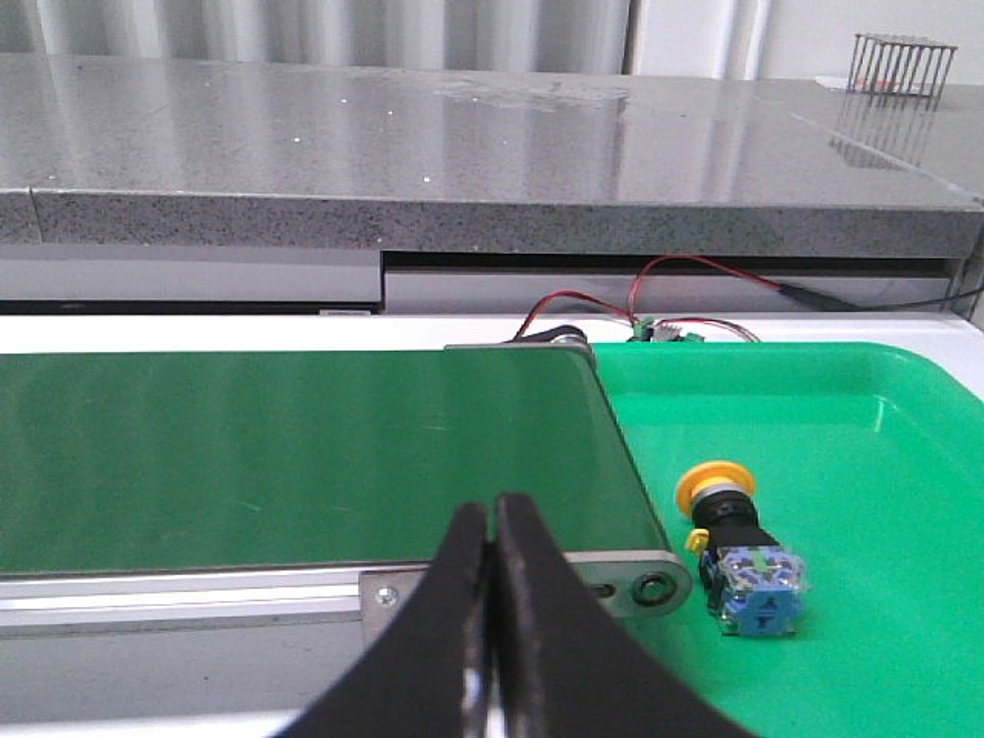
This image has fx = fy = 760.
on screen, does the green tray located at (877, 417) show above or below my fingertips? Above
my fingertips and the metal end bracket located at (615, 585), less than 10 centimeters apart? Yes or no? No
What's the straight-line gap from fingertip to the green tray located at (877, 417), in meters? 0.427 meters
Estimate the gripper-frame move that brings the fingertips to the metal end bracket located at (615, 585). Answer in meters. Right 0.041 meters, down 0.098 meters, forward 0.122 meters
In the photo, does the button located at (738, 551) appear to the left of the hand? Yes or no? No
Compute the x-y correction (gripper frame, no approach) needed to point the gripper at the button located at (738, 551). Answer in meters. Right 0.102 meters, down 0.122 meters
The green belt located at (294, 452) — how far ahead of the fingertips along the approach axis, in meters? 0.178 meters
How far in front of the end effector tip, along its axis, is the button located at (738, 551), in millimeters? 175 millimeters
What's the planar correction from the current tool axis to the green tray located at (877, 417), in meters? Right 0.235 meters, down 0.133 meters
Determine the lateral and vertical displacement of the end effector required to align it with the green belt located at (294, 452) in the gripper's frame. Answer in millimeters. Left 83 millimeters, down 77 millimeters
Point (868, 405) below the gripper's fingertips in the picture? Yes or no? No
